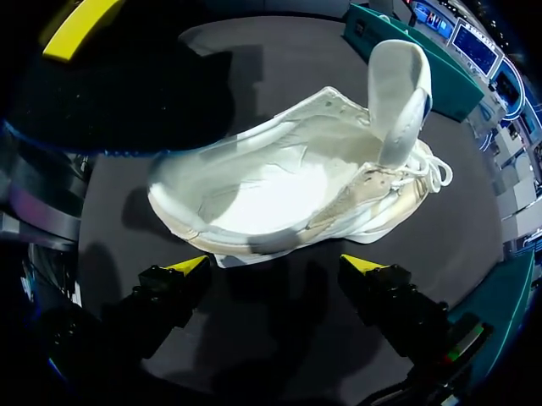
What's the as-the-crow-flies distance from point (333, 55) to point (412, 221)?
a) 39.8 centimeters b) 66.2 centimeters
a
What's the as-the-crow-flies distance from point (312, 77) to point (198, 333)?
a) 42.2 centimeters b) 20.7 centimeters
a
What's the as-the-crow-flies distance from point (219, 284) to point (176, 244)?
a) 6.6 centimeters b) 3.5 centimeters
a
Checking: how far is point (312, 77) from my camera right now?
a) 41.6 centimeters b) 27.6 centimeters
b
